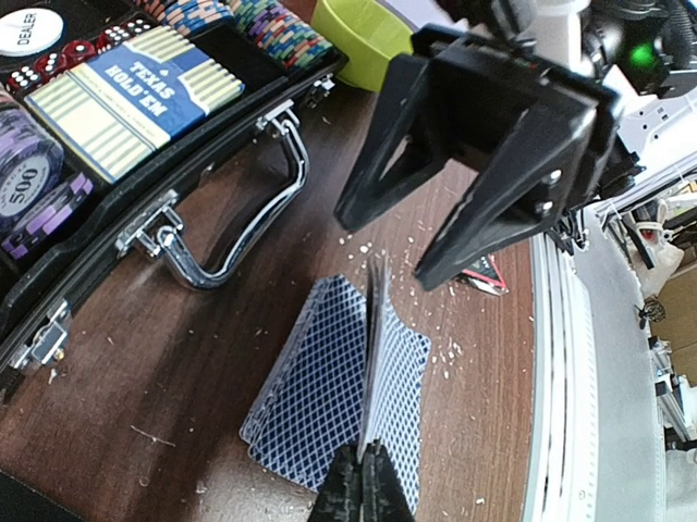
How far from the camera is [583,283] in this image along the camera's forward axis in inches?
17.24

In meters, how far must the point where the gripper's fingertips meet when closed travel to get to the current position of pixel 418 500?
0.104

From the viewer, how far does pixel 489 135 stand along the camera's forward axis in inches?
5.98

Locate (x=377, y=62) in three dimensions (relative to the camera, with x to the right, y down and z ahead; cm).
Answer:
(1.3, -15.1, 23.4)

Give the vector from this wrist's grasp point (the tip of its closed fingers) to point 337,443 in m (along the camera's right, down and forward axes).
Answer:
(-0.010, 0.016, 0.042)

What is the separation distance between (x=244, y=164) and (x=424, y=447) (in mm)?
183

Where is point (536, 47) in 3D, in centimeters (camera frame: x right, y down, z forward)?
(7.1, -9.0, 11.6)

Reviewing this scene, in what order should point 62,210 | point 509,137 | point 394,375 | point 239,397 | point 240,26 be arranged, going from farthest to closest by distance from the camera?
point 240,26, point 394,375, point 239,397, point 509,137, point 62,210

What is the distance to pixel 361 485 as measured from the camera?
0.074 metres

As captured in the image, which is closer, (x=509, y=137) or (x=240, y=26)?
(x=509, y=137)

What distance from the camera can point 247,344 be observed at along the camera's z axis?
0.151 m

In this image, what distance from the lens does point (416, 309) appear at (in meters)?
0.221

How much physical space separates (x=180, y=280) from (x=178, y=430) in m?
0.058

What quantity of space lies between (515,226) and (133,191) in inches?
5.93

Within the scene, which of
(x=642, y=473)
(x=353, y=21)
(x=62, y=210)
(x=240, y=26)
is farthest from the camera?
(x=642, y=473)

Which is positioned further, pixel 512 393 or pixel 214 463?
pixel 512 393

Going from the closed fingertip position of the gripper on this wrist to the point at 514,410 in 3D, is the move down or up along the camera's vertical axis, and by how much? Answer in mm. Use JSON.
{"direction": "down", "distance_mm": 51}

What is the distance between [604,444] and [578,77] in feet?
1.292

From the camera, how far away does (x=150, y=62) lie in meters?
0.139

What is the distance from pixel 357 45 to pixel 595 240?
0.571 metres

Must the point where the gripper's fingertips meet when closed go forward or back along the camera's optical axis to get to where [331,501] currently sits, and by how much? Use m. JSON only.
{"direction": "back", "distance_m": 0.030}

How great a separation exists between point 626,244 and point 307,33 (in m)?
1.131

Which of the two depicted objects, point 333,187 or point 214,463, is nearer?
point 214,463

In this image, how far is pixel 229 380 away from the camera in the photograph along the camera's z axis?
0.139 metres

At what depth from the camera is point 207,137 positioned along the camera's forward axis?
13.7cm

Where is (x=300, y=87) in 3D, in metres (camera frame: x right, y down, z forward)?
(-0.033, -0.105, 0.189)

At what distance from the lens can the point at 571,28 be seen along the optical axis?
96mm
